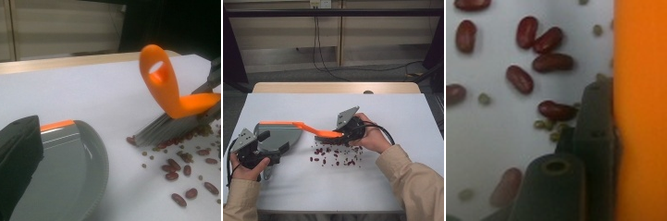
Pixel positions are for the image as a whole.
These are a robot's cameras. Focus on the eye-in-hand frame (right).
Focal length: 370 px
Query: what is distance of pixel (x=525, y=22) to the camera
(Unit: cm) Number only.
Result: 16.9
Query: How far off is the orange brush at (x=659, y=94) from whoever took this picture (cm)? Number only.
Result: 7.9
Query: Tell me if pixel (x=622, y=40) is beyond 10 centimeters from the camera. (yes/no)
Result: No.
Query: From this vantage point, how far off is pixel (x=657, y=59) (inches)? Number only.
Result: 3.1
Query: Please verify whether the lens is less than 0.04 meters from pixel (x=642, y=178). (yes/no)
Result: No.
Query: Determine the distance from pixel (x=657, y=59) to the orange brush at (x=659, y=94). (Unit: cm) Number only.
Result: 0.8
